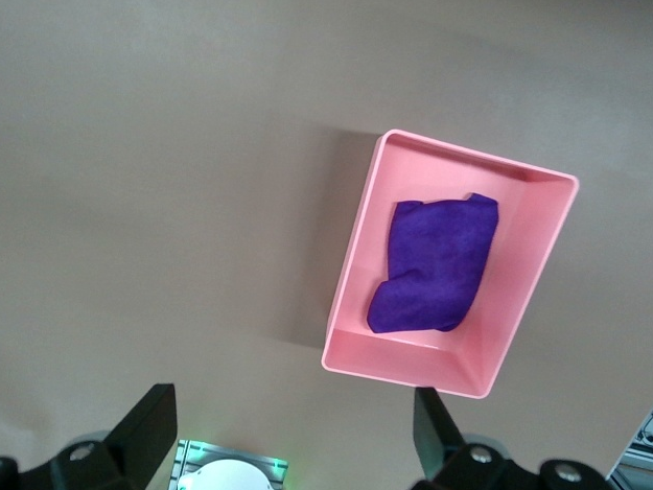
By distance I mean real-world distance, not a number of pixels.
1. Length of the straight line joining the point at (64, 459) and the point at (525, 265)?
Approximately 553 millimetres.
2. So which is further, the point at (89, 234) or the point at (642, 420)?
The point at (642, 420).
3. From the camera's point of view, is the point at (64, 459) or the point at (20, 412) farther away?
The point at (20, 412).
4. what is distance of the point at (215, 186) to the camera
Approximately 564 millimetres.
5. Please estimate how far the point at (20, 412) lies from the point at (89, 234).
Approximately 355 millimetres.
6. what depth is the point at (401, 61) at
Approximately 521 millimetres.
